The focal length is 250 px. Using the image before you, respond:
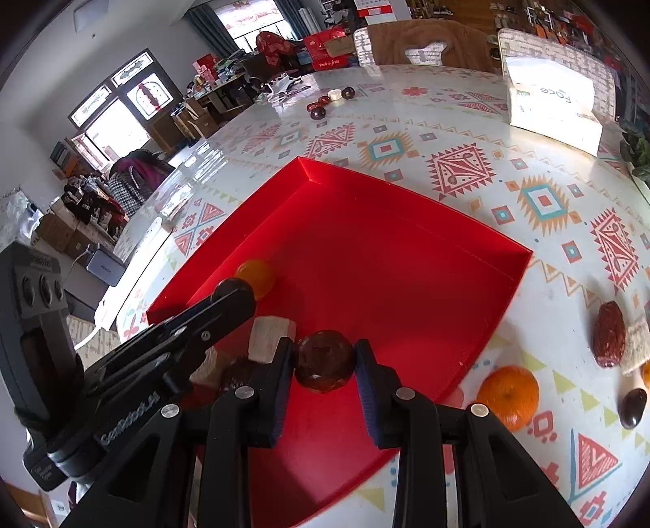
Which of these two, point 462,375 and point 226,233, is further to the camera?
point 226,233

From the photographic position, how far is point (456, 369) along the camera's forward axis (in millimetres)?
125

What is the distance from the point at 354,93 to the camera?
0.393 m

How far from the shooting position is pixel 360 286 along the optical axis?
0.177 metres

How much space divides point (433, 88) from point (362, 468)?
527 mm

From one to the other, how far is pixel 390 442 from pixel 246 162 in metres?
0.422

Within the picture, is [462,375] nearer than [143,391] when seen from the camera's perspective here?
No

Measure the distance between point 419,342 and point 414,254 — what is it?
0.066 m

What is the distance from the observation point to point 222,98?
3.074 m

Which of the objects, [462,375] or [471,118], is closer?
[462,375]

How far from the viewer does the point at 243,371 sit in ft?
0.488

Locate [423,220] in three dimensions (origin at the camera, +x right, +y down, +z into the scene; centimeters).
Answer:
(7.6, -4.5, 17.2)

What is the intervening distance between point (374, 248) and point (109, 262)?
0.383 m

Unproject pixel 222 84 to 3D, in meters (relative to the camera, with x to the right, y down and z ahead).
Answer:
(-1.464, -2.905, 2.634)

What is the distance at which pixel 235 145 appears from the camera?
455 mm

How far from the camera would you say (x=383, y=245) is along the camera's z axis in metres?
0.187

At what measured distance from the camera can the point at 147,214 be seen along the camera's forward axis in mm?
486

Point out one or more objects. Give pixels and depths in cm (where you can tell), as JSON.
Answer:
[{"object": "brown round fruit", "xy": [324, 360], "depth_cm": 9.9}, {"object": "tissue box", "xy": [553, 106]}, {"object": "red tray", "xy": [393, 230], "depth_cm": 19.0}, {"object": "red date", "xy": [608, 335]}, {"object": "dark plum", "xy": [633, 407]}, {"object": "beige cube", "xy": [270, 337], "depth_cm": 15.2}]
